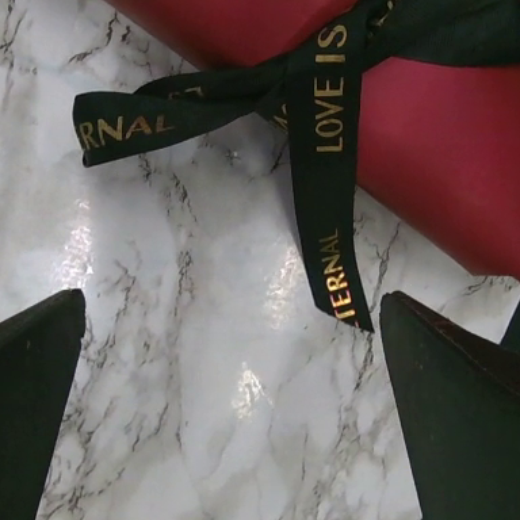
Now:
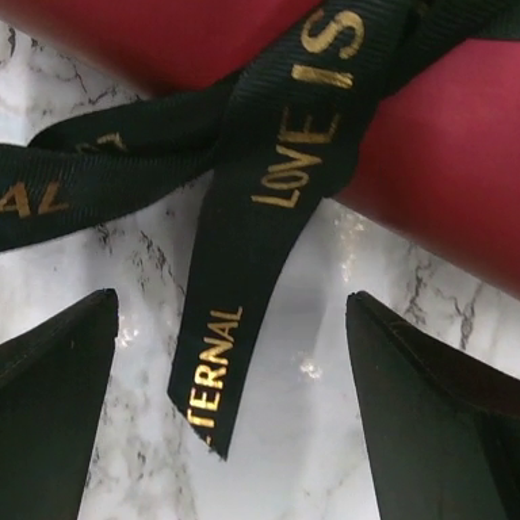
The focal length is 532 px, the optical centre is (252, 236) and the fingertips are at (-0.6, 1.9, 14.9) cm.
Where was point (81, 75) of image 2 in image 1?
[151, 63]
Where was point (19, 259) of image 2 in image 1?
[85, 182]
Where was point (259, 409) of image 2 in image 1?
[237, 316]
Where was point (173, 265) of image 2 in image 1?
[192, 199]
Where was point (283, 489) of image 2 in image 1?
[245, 383]
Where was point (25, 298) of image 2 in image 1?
[83, 212]
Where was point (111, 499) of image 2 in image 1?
[118, 379]
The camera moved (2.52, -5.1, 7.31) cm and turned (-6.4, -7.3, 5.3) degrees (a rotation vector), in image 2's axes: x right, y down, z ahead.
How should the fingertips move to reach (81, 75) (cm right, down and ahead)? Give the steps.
In image 1: (151, 63)
Lens distortion: small
Without the rotation = (151, 63) rotated by (6.4, 7.3, -5.3) degrees = (198, 6)
Disparity in x = 198 − 81 = 117 px
Pixels from centre = 198 − 252 = -54 px
Depth = (focal length × move right − pixels from centre × move ahead) / disparity = (532 × 2.52 − (-54) × 7.31) / 117 = (1340.64 − (-394.74)) / 117 = 1735.38 / 117 = 14.8 cm
Right of the camera = (x − centre x) × depth / focal length = (81 − 252) × 14.8 / 532 = -4.8 cm
Down from the camera = (y − centre y) × depth / focal length = (75 − 236) × 14.8 / 532 = -4.5 cm
Offset = (right, down, depth) − fingertips = (-4.8, -4.5, 14.8) − (-0.6, 1.9, 14.9) = (-4.2, -6.4, -0.1) cm
Between the fingers? no
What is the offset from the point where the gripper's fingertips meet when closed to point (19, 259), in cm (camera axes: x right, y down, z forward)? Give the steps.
In image 1: (85, 182)
Lens distortion: small
Without the rotation = (85, 182) rotated by (6.4, 7.3, -5.3) degrees = (148, 136)
Disparity in x = 148 − 19 = 129 px
Pixels from centre = 148 − 252 = -104 px
Depth = (focal length × move right − pixels from centre × move ahead) / disparity = (532 × 2.52 − (-104) × 7.31) / 129 = (1340.64 − (-760.24)) / 129 = 2100.88 / 129 = 16.3 cm
Right of the camera = (x − centre x) × depth / focal length = (19 − 252) × 16.3 / 532 = -7.1 cm
Down from the camera = (y − centre y) × depth / focal length = (259 − 236) × 16.3 / 532 = 0.7 cm
Offset = (right, down, depth) − fingertips = (-7.1, 0.7, 16.3) − (-0.6, 1.9, 14.9) = (-6.5, -1.2, 1.4) cm
Between the fingers? no
